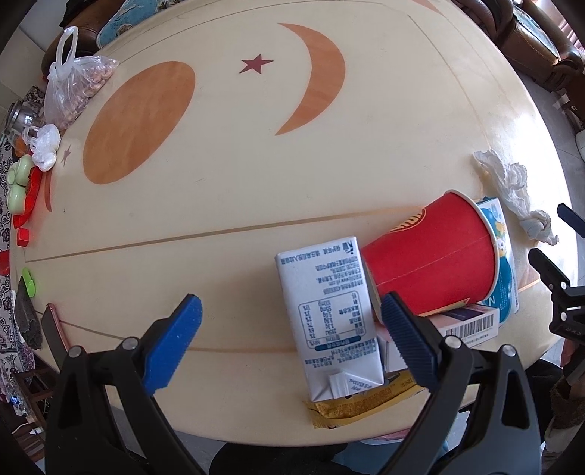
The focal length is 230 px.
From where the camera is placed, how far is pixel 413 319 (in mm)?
81

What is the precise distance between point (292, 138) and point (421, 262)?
143 millimetres

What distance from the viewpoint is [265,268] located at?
175mm

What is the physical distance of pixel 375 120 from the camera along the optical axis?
7.11 inches

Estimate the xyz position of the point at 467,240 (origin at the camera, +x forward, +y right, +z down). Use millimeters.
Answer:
(107, 104, 3)

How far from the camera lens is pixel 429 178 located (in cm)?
17.0

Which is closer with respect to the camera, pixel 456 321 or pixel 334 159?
pixel 456 321

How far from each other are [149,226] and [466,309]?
0.268m

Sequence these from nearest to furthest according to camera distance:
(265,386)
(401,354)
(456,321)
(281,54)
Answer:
1. (401,354)
2. (456,321)
3. (265,386)
4. (281,54)

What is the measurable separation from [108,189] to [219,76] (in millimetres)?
185

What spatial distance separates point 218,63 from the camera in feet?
0.682

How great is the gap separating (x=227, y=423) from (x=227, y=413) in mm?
15

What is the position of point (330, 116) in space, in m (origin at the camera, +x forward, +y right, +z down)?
(0.185, 0.034, -0.109)

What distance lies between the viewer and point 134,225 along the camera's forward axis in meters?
0.193

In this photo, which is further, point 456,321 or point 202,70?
point 202,70

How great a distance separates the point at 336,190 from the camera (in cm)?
17.7

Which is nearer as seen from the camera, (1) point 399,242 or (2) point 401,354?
(2) point 401,354

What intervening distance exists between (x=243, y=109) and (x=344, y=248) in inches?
6.76

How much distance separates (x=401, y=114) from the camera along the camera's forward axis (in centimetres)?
17.9

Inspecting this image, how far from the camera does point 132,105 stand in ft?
0.710

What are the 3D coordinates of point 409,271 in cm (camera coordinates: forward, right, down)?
(11.4, 6.4, 1.9)

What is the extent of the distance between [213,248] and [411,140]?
0.198 metres

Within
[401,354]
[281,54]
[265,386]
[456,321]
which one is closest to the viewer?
[401,354]
